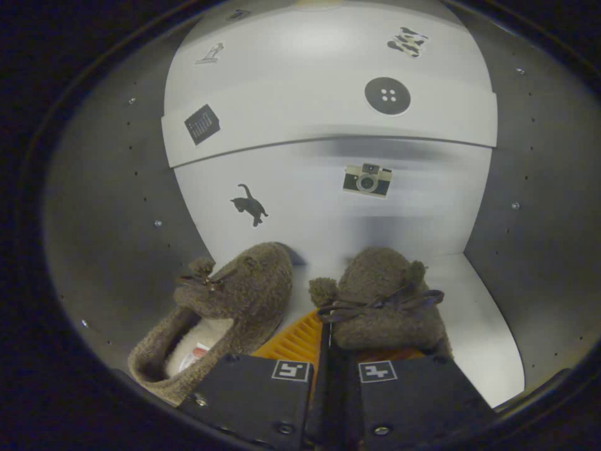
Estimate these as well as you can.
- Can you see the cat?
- Yes.
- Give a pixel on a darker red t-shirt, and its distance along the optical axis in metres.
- Can't see any darker red t-shirt.
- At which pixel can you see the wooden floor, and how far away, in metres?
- Not in this picture.
